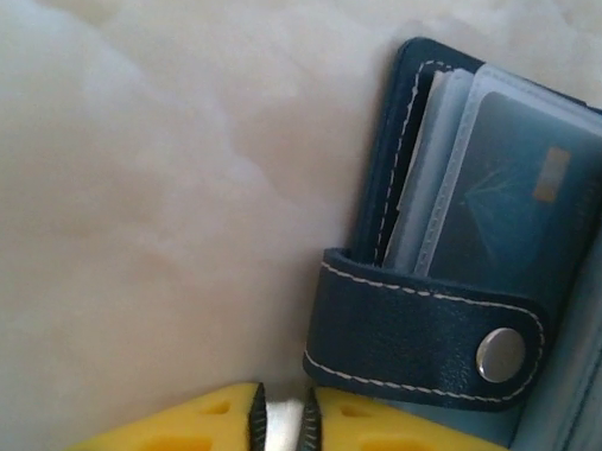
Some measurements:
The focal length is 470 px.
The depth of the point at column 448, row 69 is 8.7 cm.
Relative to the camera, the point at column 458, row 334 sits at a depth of 8.2 cm.
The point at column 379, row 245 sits 9.0 cm from the camera.
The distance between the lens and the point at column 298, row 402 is 9.9 cm.
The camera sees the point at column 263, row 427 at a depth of 8.9 cm.
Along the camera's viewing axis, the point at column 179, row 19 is 6.7 cm out.
